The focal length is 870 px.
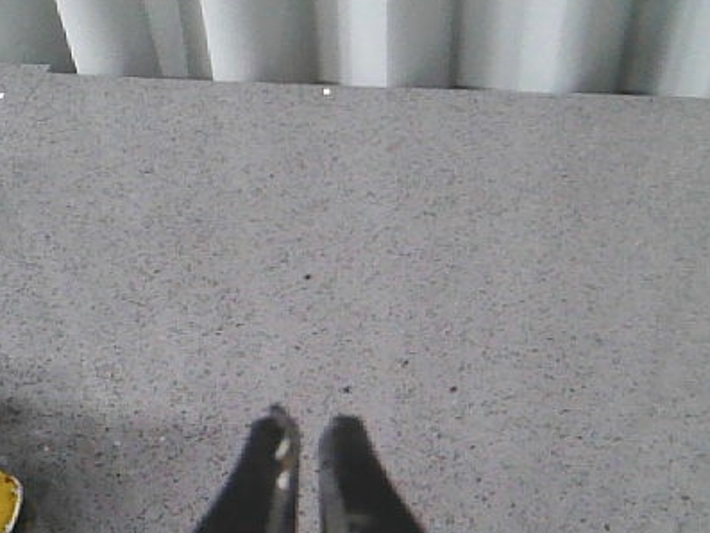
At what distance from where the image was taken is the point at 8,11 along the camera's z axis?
0.725 m

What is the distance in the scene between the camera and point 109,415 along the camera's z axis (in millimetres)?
489

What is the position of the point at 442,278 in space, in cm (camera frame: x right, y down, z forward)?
(5.4, 0.7, 55.0)

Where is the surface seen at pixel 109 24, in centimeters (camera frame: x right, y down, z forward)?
(-20.0, -19.7, 69.9)

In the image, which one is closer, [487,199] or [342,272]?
[342,272]

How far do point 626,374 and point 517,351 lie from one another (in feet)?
0.193

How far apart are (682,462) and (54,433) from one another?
0.332 metres

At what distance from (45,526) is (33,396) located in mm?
85

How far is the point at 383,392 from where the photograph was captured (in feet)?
1.620

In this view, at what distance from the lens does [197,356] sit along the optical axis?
0.516 m

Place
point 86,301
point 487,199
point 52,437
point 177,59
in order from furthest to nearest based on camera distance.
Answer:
point 177,59 → point 487,199 → point 86,301 → point 52,437

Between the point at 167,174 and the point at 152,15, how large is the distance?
16.2cm

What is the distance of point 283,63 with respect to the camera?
712 mm

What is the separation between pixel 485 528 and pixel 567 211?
0.761 feet

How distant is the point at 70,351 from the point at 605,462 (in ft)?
1.012

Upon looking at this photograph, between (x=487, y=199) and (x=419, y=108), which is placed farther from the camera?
(x=419, y=108)

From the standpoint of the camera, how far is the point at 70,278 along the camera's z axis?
22.19 inches

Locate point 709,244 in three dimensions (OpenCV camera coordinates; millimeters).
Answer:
(218, -14, 558)

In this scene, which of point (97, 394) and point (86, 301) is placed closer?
point (97, 394)

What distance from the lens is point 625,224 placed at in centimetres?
57.3

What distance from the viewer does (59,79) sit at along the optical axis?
0.721m

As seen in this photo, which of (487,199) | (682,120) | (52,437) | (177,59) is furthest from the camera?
(177,59)

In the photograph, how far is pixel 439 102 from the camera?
2.212 ft
